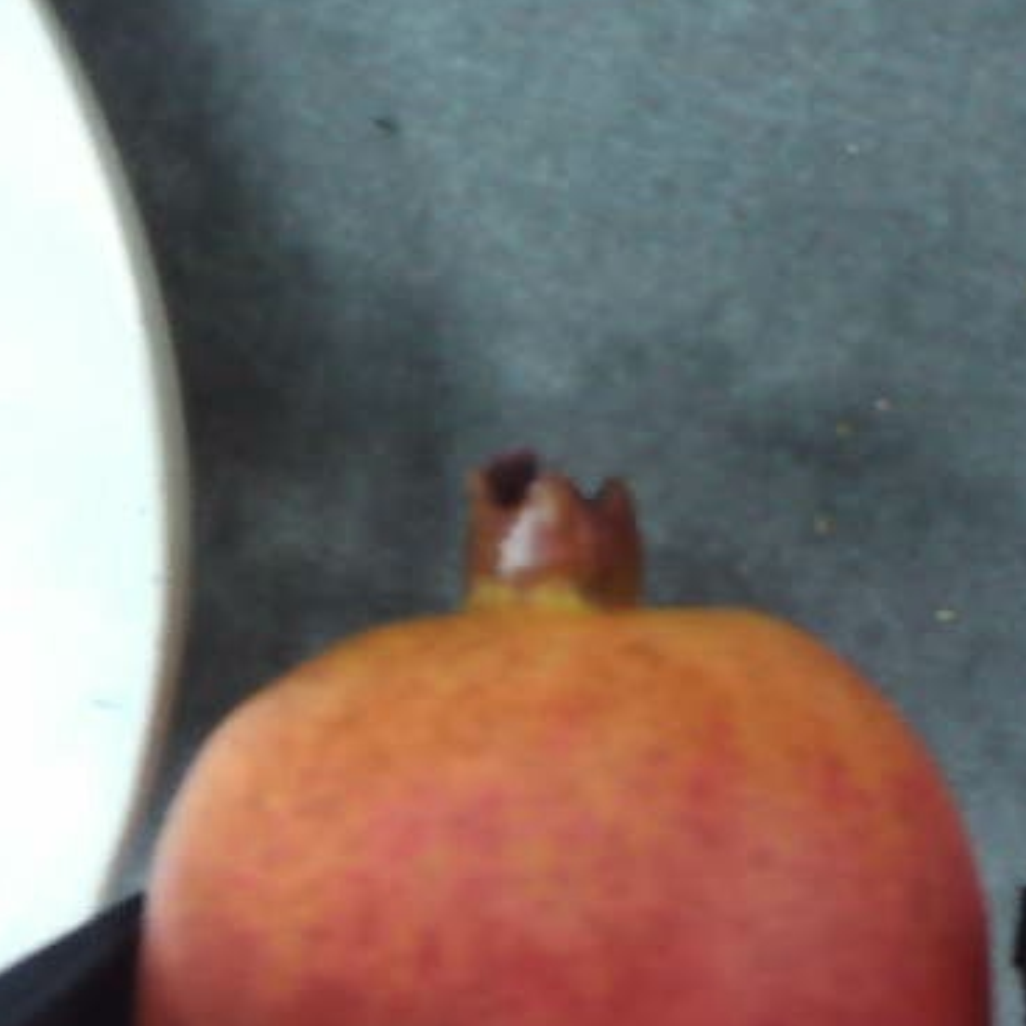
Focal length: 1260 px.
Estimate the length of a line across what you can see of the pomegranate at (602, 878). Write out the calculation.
Real size ≈ 6.4 cm
Endpoints: (151, 878), (977, 878)
Size in the image = 977 - 151 = 826 px
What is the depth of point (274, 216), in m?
0.148
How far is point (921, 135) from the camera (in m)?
0.133
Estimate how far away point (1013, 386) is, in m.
0.136
